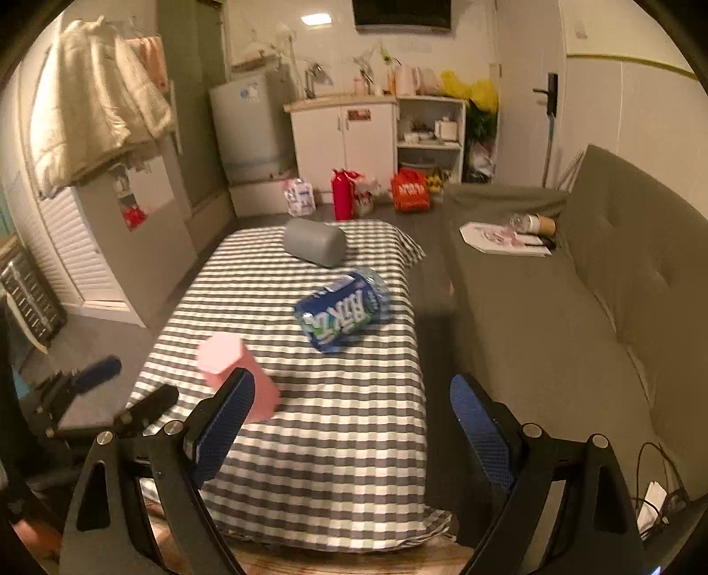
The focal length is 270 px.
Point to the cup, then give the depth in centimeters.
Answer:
(224, 354), 22.8 centimeters

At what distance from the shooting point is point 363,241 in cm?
53.6

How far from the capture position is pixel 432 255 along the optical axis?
1.415 meters

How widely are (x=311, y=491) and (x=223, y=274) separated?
42.3cm

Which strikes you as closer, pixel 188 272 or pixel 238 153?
pixel 188 272

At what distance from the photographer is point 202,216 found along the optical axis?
1.606 meters

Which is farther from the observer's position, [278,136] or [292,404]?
[278,136]

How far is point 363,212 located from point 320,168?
486mm

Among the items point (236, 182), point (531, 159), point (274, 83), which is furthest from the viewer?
point (236, 182)

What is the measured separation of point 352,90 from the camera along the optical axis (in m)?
1.710

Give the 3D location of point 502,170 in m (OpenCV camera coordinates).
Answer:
(1.125, -0.971, 1.698)

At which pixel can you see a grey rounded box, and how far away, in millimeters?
[314, 241], 446 millimeters

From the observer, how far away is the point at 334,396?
11.44 inches

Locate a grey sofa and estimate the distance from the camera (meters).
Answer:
[575, 309], 0.622 meters

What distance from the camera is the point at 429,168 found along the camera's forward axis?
1.831 m

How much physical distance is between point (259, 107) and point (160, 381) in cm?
180.7

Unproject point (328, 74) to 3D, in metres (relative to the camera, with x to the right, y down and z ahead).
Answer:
(-0.202, -1.767, 1.619)

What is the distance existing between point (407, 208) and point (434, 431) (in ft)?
4.705

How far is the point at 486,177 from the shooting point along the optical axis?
188.5cm

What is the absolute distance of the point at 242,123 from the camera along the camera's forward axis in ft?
4.892

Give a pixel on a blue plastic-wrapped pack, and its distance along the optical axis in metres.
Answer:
(340, 309), 0.315 metres
